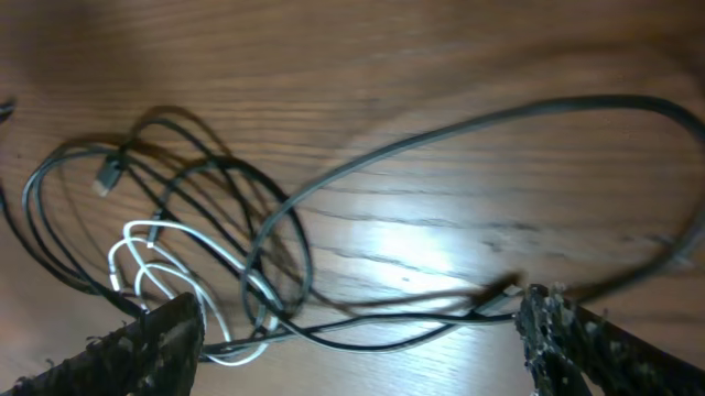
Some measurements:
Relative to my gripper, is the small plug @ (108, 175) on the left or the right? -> left
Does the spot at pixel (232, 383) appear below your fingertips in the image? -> yes
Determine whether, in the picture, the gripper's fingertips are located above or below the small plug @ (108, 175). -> below
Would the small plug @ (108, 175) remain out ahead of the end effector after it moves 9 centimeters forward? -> yes
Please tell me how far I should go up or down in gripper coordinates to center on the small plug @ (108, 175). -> down: 2.7 centimeters
